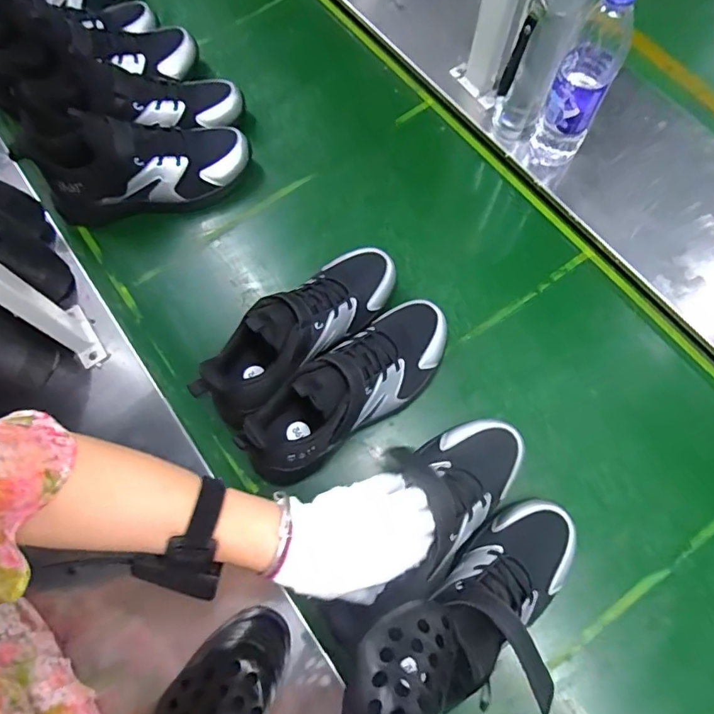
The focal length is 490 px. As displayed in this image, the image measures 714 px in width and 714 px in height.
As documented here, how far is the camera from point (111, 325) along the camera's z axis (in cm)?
62.4

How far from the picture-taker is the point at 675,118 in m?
0.73

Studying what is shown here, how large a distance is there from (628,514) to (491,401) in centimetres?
19.8

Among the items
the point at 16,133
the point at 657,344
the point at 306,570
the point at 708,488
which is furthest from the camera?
the point at 16,133

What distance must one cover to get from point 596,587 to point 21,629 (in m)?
0.58

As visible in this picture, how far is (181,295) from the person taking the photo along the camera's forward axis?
670 mm

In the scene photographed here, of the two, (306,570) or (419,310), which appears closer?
(306,570)

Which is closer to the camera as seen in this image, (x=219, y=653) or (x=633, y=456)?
(x=219, y=653)

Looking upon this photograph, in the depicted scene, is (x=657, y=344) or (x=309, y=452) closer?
(x=309, y=452)

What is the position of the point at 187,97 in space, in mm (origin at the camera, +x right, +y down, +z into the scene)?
(-241, -366, 699)

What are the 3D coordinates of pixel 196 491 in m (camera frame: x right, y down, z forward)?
(-0.123, 0.103, 0.371)

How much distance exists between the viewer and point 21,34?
0.68m

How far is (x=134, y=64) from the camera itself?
0.71 metres

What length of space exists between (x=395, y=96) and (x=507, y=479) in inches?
23.76

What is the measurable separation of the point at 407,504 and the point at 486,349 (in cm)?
26.6

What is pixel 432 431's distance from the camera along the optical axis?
593 mm

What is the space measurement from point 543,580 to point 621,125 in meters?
0.64

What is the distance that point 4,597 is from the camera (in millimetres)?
284

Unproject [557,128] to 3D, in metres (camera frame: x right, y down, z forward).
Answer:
(0.255, -0.290, 0.645)

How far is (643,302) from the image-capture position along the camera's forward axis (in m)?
0.66

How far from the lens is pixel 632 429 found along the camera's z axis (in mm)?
615

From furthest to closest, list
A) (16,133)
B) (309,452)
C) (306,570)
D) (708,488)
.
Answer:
(16,133), (708,488), (309,452), (306,570)

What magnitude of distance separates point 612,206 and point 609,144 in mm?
107
